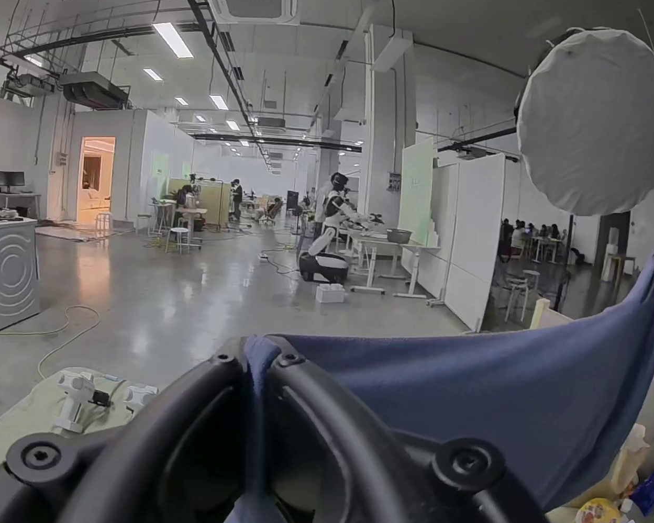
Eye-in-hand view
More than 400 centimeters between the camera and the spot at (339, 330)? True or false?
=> False.
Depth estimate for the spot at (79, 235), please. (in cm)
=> Maybe 438.9 centimeters.
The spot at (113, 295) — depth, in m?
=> 2.625 meters from the camera.
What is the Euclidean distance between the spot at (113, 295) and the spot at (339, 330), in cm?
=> Straight line: 239.7 centimeters.
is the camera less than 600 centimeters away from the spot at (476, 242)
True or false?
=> True.
